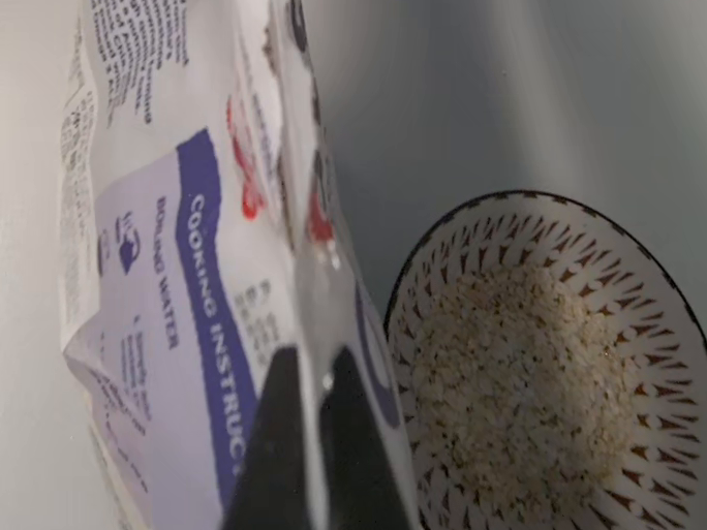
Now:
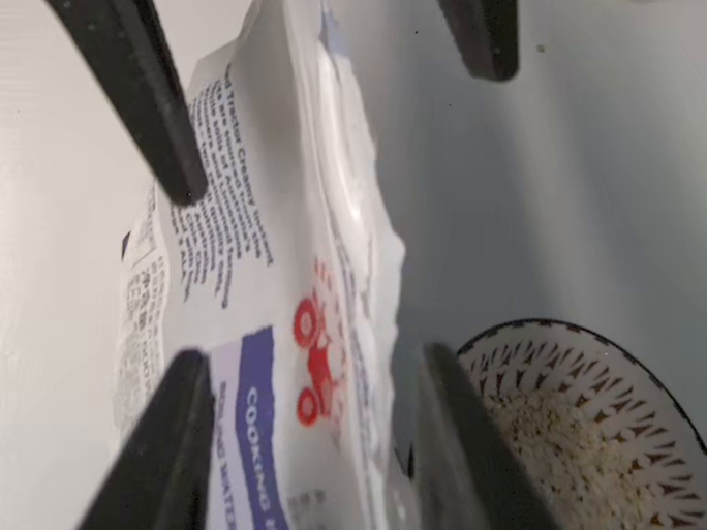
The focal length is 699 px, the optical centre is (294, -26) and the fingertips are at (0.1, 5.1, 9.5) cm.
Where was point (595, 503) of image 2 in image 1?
[578, 373]
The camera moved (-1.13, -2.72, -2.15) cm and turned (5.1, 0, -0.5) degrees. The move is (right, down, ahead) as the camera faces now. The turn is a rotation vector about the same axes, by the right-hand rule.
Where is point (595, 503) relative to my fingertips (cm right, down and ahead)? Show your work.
In image 1: (578, 373)
Lens distortion: small, but non-square pixels can throw off triangulation
Estimated depth: about 26.2 cm
Right of the camera: about 11.3 cm
Down from the camera: about 18.5 cm
Offset = (right, down, depth) - fingertips = (11.3, 18.5, 26.2) - (0.1, 5.1, 9.5) = (11.2, 13.4, 16.7) cm
If I closed now, would that point be between the fingertips? no
